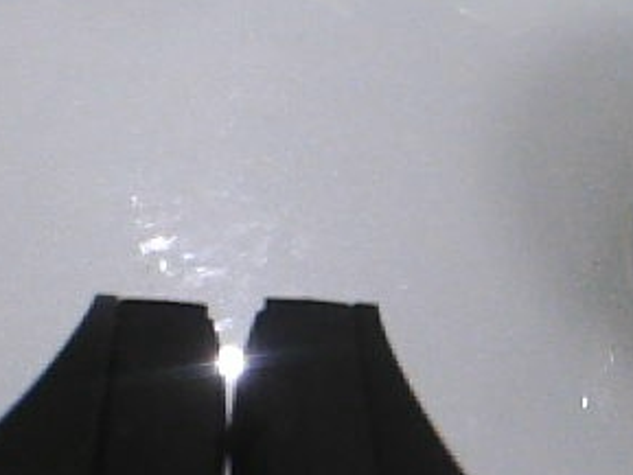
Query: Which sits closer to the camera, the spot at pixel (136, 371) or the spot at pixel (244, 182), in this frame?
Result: The spot at pixel (136, 371) is closer to the camera.
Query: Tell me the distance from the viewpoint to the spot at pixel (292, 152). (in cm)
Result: About 48.7 cm.
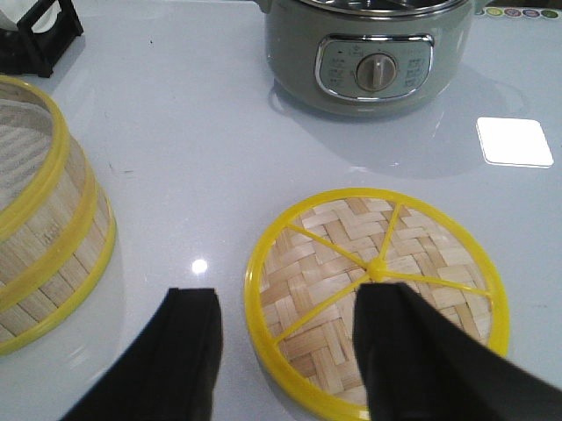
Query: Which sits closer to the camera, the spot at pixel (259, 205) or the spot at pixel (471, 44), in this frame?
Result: The spot at pixel (259, 205) is closer to the camera.
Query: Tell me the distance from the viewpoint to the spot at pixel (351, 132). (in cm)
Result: About 51.9 cm.
